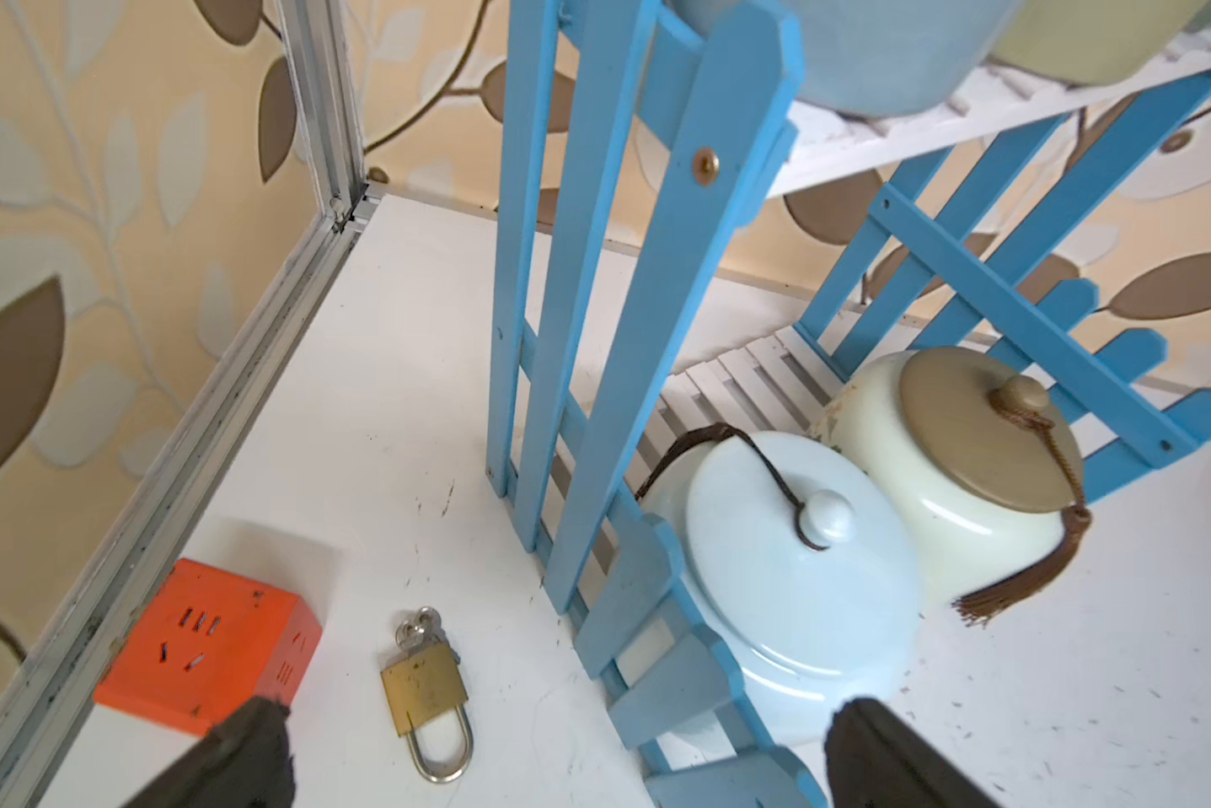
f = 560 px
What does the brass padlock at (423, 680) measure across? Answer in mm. Close to 37 mm.
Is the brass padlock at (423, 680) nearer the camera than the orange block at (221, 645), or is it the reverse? The orange block, it seems.
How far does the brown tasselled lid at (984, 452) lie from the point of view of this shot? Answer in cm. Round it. Maybe 28 cm.
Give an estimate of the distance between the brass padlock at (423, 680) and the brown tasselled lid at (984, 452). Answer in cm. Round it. Straight line: 30 cm.
